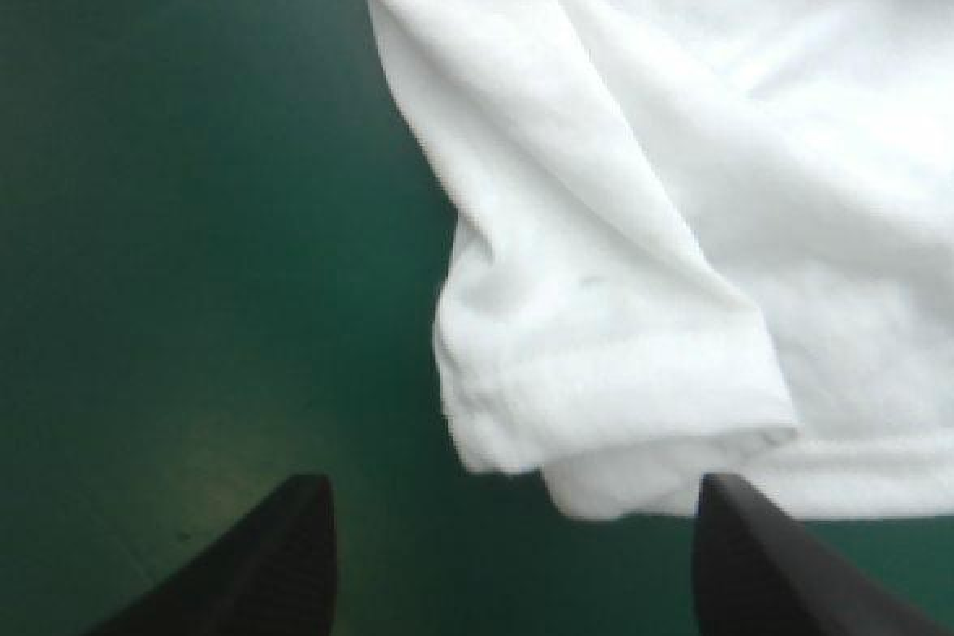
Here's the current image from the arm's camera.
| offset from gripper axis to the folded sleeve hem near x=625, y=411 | 0.021 m right, 0.000 m up |
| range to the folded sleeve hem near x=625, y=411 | 0.156 m |
